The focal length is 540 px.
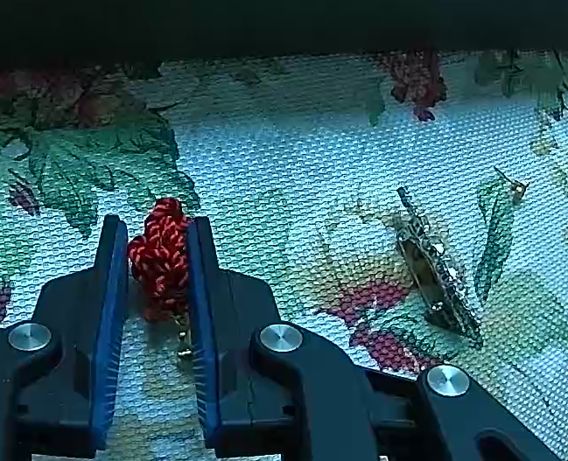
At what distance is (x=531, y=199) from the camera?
174 millimetres

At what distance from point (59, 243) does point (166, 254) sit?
2.8 cm

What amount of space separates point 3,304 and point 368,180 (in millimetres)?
103

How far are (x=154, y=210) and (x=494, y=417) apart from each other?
9.0 centimetres

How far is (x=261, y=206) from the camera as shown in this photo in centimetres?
14.3

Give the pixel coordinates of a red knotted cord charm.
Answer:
(160, 255)

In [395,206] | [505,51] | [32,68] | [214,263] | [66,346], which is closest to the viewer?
[66,346]

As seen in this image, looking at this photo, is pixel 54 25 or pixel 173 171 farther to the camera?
pixel 173 171

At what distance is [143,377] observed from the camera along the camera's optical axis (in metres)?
0.120

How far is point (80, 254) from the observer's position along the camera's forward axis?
0.125m

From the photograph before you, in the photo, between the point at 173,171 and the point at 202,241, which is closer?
the point at 202,241

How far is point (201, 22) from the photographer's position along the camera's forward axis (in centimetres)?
13.3

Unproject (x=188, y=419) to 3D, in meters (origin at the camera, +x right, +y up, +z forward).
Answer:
(-0.020, -0.045, 0.121)

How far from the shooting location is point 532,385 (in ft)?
0.495

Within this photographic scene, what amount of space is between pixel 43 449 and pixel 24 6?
0.319 ft

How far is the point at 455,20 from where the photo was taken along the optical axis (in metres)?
0.163

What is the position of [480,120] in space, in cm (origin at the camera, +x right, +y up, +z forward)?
(7.0, 3.4, 17.8)

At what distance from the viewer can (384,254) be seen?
15.0cm
